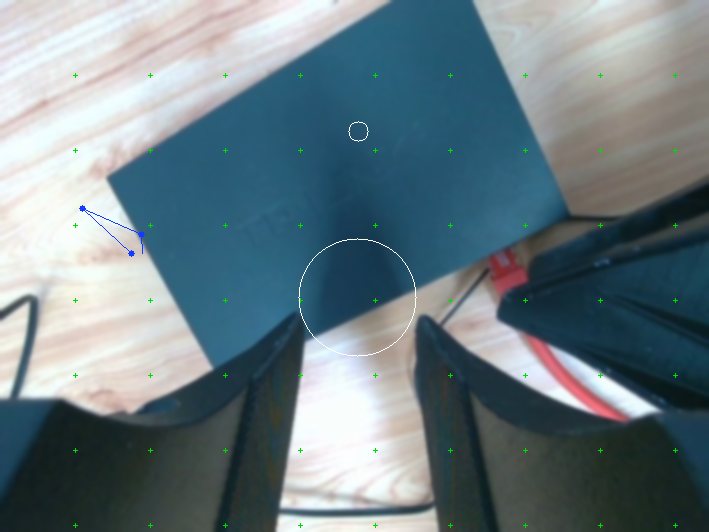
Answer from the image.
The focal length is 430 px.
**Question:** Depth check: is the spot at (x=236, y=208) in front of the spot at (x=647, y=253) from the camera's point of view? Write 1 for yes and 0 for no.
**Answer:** 0

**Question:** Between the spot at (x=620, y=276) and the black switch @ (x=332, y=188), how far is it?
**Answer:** 10.2 centimeters

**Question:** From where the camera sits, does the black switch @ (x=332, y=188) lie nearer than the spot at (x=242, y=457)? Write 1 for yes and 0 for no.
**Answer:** 0

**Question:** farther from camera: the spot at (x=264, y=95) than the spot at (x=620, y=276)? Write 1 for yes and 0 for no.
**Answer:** 1

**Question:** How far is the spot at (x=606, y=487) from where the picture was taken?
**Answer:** 4.1 centimeters

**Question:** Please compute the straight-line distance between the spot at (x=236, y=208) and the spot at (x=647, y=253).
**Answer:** 14.2 centimeters

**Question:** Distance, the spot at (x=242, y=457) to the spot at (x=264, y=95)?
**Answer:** 13.3 centimeters

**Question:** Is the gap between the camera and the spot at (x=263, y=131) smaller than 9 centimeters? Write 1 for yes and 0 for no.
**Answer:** 0

